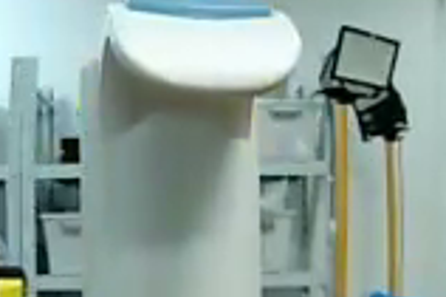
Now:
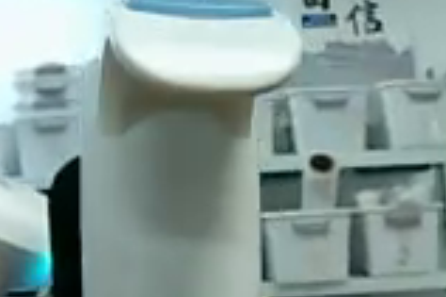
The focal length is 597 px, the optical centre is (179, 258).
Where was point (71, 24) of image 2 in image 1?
out of view
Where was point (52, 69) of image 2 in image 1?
out of view
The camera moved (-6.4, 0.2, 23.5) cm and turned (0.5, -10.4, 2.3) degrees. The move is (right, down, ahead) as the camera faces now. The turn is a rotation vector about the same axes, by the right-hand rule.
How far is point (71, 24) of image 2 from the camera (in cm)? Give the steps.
Same point in image 1: out of view, so can't triangulate
Estimated depth ~ 263.3 cm
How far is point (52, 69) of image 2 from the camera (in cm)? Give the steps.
Same point in image 1: out of view, so can't triangulate
Estimated depth ~ 213.2 cm
